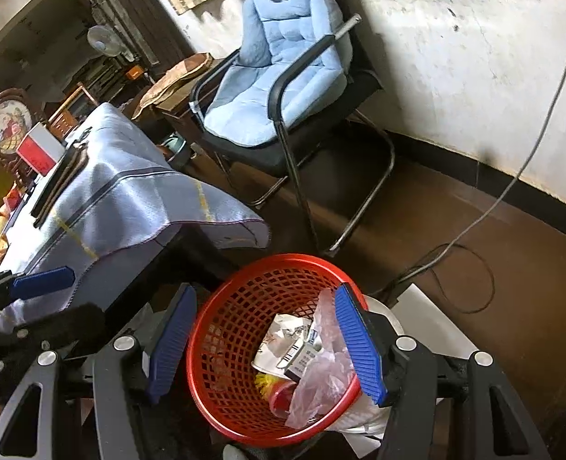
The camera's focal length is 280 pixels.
Query: Looking at this photo, what's the depth of the thin plastic bag @ (324, 377)? (Unit: inches) Just the number.
Result: 10.4
Query: I'm wondering how far the thin plastic bag @ (324, 377) is from the light-blue cushion @ (278, 57). (Unit: inches) Just the number.
Result: 38.5
Query: Please tell me the depth of the white sheet @ (439, 317) as seen from the camera. (Unit: inches) Just the number.
Result: 23.6
Query: Figure out the depth difference between the surface at (380, 47) and the closer surface at (226, 425)
(Unit: inches) Just the number.
Result: 18.5
Query: How far away from the viewer does the surface at (205, 41) sit? (Unit: inches) Just the number.
Result: 56.0
Query: Is the small carton @ (302, 355) or is the light-blue cushion @ (278, 57) the farther one from the camera?
Result: light-blue cushion
Query: Is the surface at (465, 308) nearer the camera than the surface at (265, 353), or is it the reverse?
Result: surface at (265, 353)
